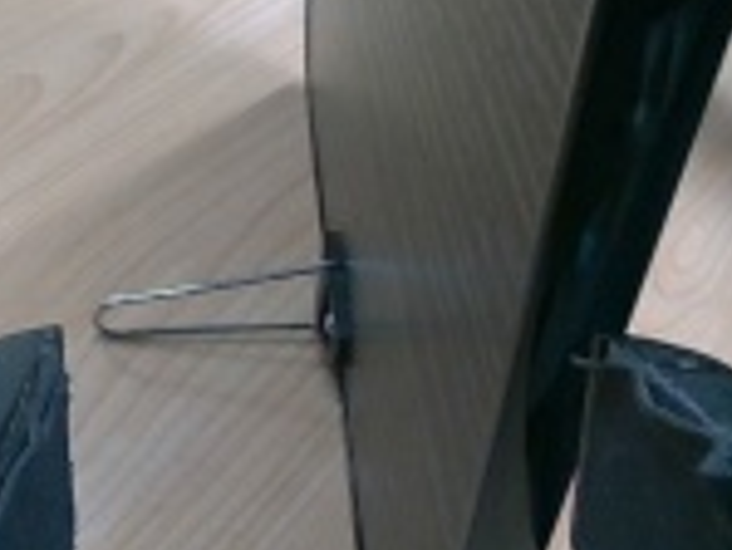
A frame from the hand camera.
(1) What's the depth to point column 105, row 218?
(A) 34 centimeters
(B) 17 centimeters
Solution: A
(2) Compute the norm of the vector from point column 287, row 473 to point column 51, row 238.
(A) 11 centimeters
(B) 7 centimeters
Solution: A
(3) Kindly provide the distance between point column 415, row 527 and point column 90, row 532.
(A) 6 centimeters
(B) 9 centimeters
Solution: B
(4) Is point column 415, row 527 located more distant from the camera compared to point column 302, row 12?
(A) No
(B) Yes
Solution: A
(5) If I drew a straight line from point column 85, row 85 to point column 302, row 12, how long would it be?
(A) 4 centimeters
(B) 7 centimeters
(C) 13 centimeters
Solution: C
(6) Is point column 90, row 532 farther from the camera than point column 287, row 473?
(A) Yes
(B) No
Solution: B
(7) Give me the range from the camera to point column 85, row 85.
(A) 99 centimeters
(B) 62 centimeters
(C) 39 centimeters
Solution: C
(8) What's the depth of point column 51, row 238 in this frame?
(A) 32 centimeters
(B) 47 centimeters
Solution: A
